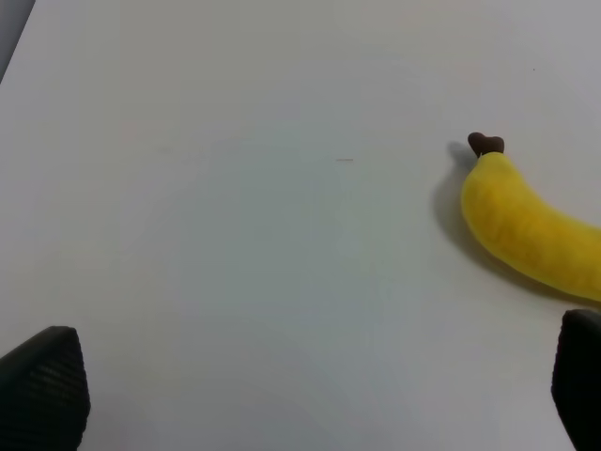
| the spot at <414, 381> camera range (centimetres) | 36.0 |
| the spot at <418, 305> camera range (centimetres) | 38.8 |
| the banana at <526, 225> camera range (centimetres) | 37.6 |
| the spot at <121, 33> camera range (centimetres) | 52.8 |
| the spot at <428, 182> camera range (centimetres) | 44.4 |
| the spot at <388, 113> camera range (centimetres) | 48.2 |
